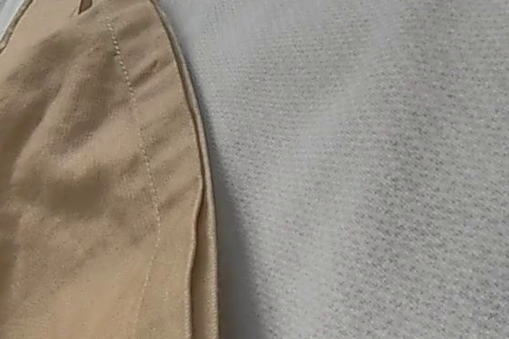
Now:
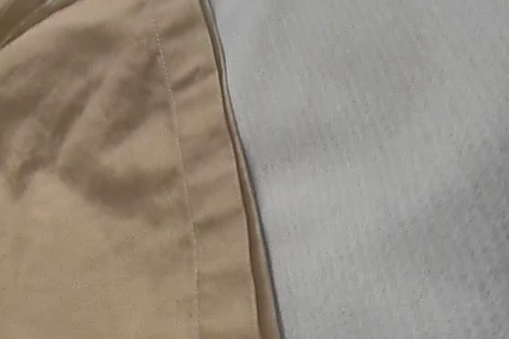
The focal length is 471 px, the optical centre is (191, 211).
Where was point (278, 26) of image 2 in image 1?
[410, 181]
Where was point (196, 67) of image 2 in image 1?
moved
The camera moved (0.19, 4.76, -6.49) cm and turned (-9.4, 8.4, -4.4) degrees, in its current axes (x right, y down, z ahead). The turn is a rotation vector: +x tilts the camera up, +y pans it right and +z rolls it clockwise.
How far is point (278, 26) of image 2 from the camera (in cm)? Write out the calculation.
In image 1: (410, 181)
Lens distortion: too large to triangulate
Depth ≈ 16.3 cm
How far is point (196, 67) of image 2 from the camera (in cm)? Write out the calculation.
In image 1: it moved, so can't triangulate
Depth ≈ 17.7 cm
